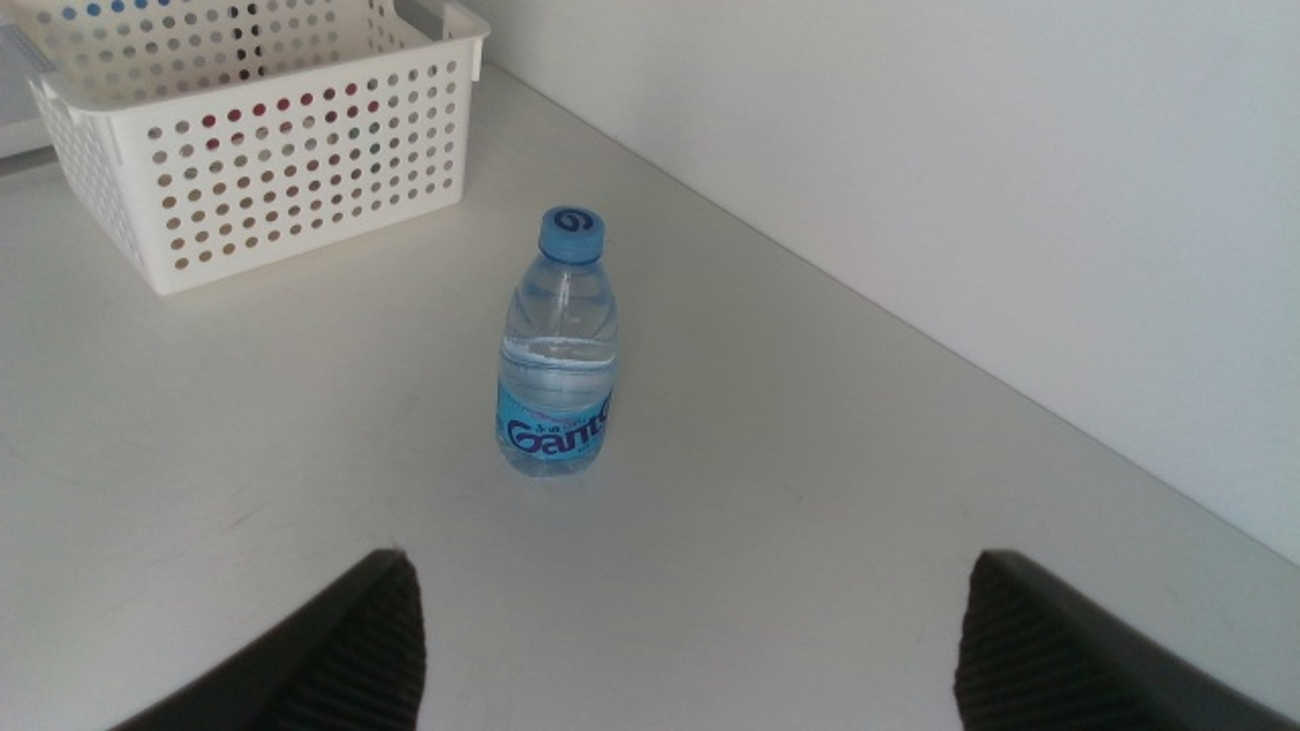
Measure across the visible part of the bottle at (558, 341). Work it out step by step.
Real size ~ 6.0 cm
Endpoints: (503, 338), (616, 345)
Apparent size = sqrt((616 - 503)**2 + (345 - 338)**2) = 113 px
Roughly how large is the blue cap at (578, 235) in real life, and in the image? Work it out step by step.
Real size ~ 3.1 cm
Endpoints: (540, 231), (602, 238)
Apparent size = sqrt((602 - 540)**2 + (238 - 231)**2) = 62 px
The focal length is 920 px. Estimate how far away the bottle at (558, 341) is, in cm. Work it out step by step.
Distance = focal length * real size / apparent size = 920 * 6.0 / 113 = 48.8 cm
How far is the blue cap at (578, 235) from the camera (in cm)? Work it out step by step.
Distance = focal length * real size / apparent size = 920 * 3.1 / 62 = 46.0 cm
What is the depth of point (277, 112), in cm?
55.5
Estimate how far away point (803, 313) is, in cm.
71.6
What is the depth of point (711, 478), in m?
0.578
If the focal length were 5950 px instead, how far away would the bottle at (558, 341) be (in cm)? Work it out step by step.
Distance = focal length * real size / apparent size = 5950 * 6.0 / 113 = 315.9 cm
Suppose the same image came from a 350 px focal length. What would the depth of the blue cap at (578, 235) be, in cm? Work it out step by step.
Distance = focal length * real size / apparent size = 350 * 3.1 / 62 = 17.5 cm
